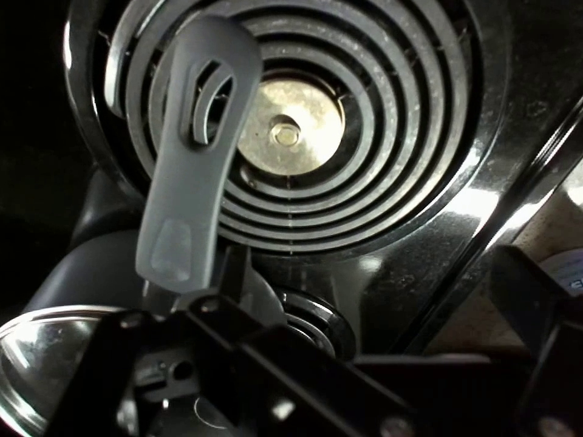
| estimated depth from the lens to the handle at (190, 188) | 17.3 centimetres. |
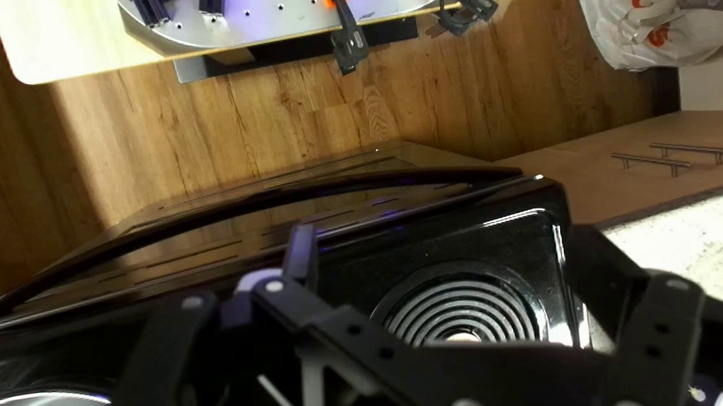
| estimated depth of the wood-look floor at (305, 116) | 137.7 centimetres. |
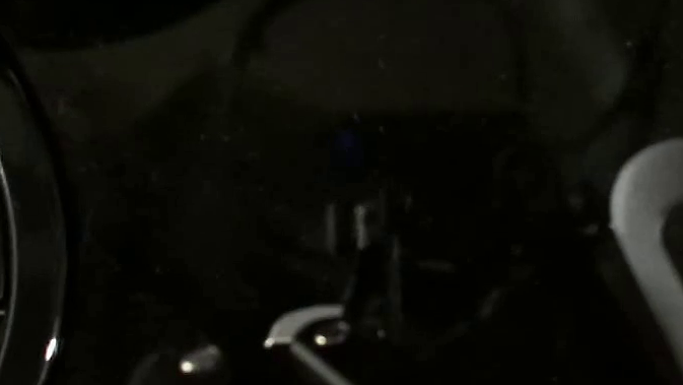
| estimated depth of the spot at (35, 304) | 25.8 centimetres. |
